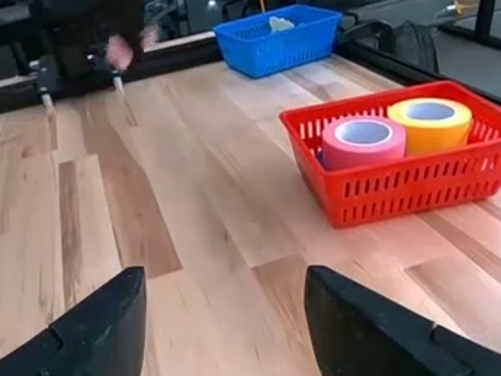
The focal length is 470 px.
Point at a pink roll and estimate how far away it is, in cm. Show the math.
Location: (363, 140)
Endpoints: (323, 143), (404, 143)
Size in the image = 404 - 323 = 81 px
Physical size ≈ 5.6 cm
Depth = focal length × physical size / size in the image = 470 × 5.6 / 81 = 32.5 cm
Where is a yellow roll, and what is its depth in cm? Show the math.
Location: (434, 118)
Endpoints: (405, 127), (470, 119)
Size in the image = √((470 - 405)² + (127 - 119)²) = 65 px
Physical size ≈ 4.6 cm
Depth = focal length × physical size / size in the image = 470 × 4.6 / 65 = 33.3 cm
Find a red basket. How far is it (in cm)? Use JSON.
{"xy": [455, 176], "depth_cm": 33.4}
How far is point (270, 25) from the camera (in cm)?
73.0
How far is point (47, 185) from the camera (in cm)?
48.7
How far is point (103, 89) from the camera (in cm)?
71.5
